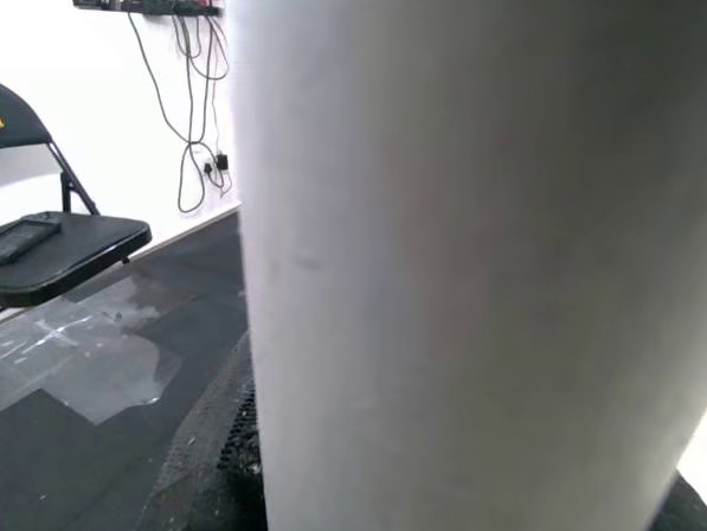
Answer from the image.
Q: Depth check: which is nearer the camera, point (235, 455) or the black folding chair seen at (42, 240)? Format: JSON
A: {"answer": "point (235, 455)"}
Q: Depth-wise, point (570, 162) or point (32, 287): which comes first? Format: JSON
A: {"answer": "point (570, 162)"}
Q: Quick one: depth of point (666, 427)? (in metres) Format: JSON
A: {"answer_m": 0.061}
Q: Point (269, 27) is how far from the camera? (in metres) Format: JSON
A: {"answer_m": 0.045}
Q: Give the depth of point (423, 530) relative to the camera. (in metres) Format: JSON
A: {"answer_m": 0.066}
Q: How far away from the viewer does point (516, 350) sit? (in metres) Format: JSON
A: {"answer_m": 0.054}
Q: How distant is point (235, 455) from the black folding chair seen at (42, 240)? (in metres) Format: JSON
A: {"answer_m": 1.025}
